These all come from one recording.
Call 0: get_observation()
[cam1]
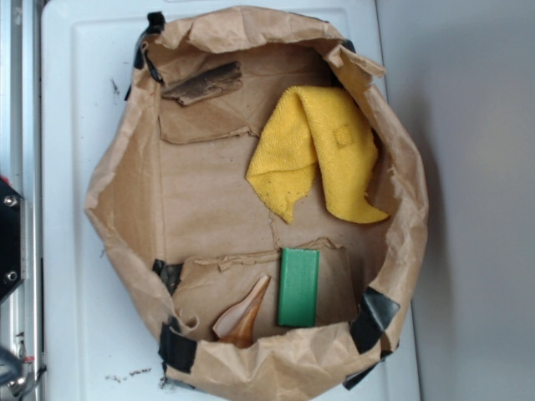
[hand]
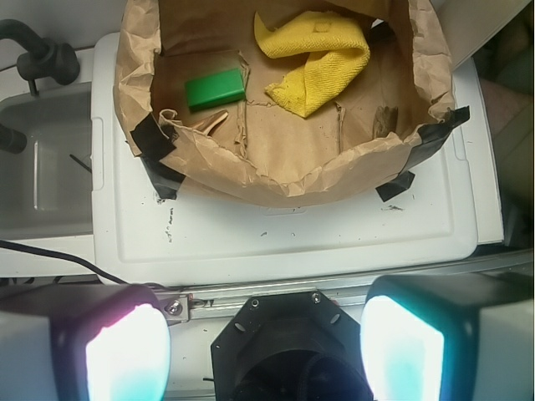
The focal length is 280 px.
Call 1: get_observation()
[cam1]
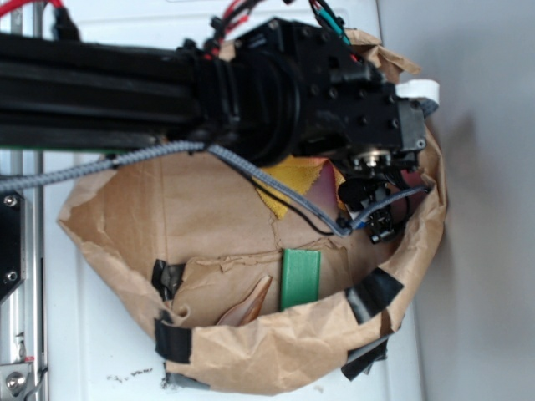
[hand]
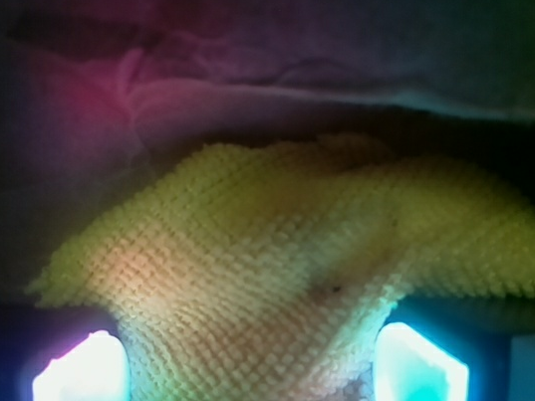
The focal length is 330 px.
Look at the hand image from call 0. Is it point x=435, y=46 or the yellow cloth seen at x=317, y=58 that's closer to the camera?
point x=435, y=46

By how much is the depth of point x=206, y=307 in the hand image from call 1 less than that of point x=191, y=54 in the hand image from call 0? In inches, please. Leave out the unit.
9.0

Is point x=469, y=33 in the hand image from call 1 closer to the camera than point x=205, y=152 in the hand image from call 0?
Yes

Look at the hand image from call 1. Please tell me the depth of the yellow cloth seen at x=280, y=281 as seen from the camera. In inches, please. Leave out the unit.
2.9

